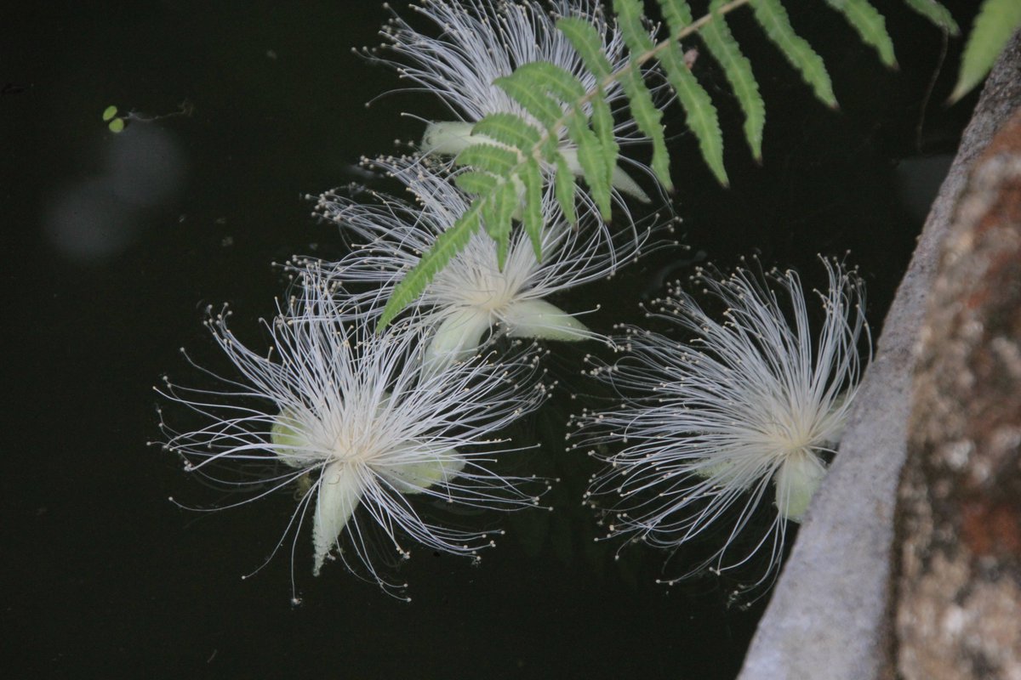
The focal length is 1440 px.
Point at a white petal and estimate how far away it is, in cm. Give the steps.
Pixel: (333, 507)
Opposite edges: (315, 574), (347, 463)
Size in the image = sqrt((347 - 315)**2 + (574 - 463)**2) = 116 px
Real size ~ 2.3 cm
Depth = focal length * real size / size in the image = 1440 * 2.3 / 116 = 28.6 cm
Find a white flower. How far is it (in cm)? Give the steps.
Pixel: (361, 428)
Opposite edges: (168, 382), (538, 484)
Size in the image = sqrt((538 - 168)**2 + (484 - 382)**2) = 384 px
Real size ~ 7.6 cm
Depth = focal length * real size / size in the image = 1440 * 7.6 / 384 = 28.5 cm
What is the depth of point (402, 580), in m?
0.276
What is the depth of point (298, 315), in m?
0.294
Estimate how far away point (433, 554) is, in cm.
27.8
